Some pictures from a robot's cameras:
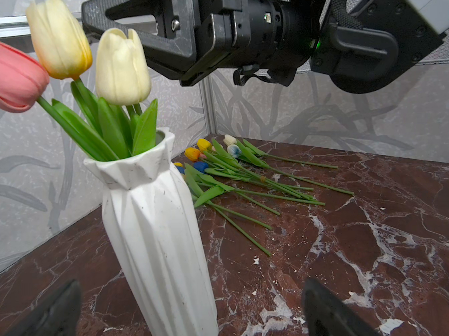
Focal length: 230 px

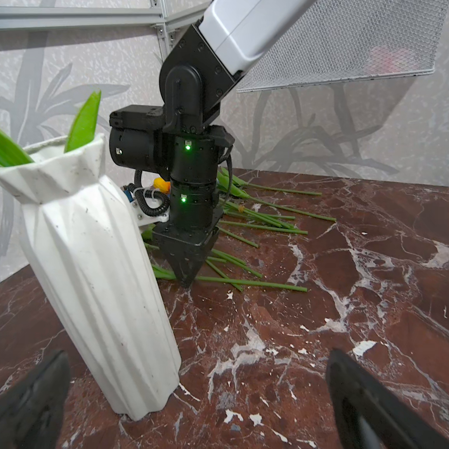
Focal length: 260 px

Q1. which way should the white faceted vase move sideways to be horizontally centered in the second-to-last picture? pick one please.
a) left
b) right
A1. b

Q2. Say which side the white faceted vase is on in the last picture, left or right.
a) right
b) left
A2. b

